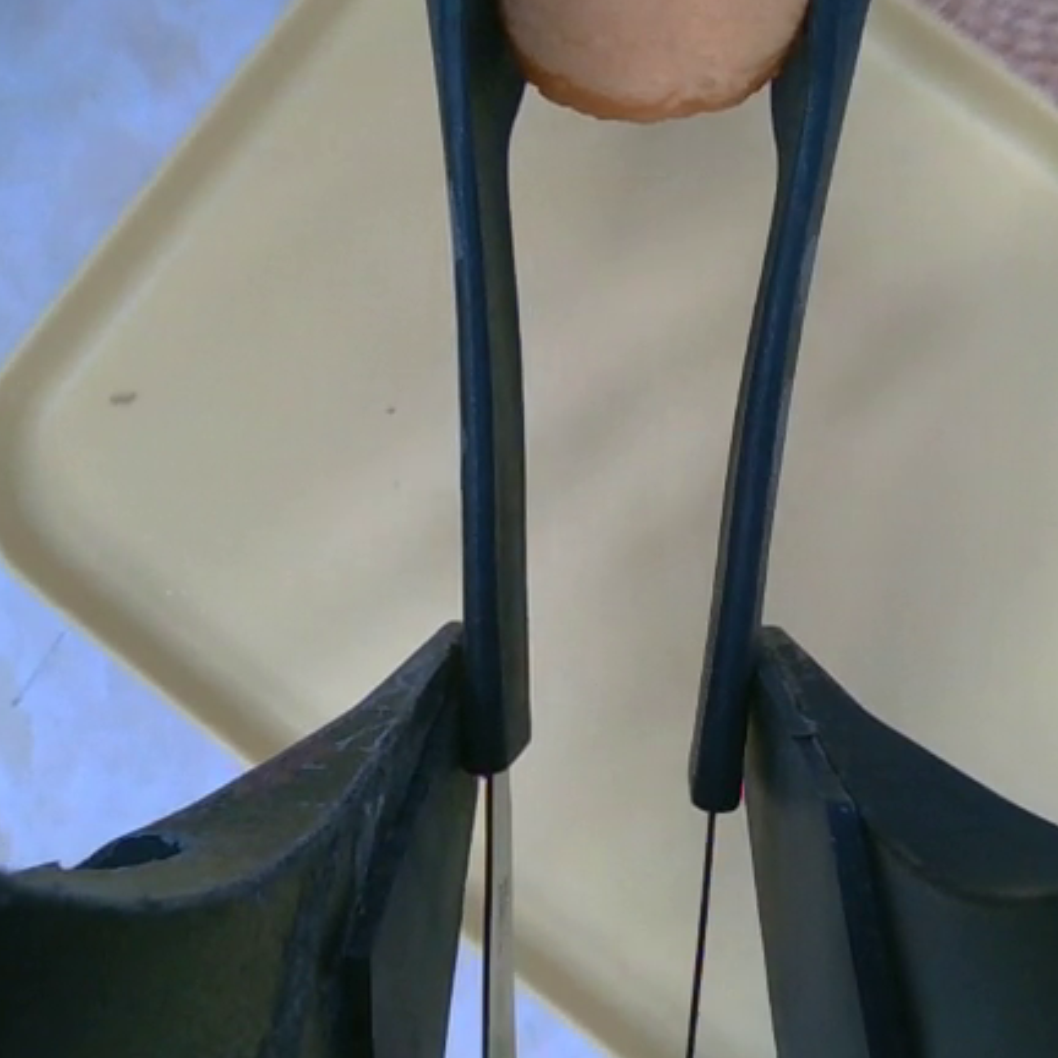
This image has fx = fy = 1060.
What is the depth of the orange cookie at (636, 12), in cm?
11.6
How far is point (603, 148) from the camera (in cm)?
24.6
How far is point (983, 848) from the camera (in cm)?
7.2
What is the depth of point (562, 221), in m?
0.245
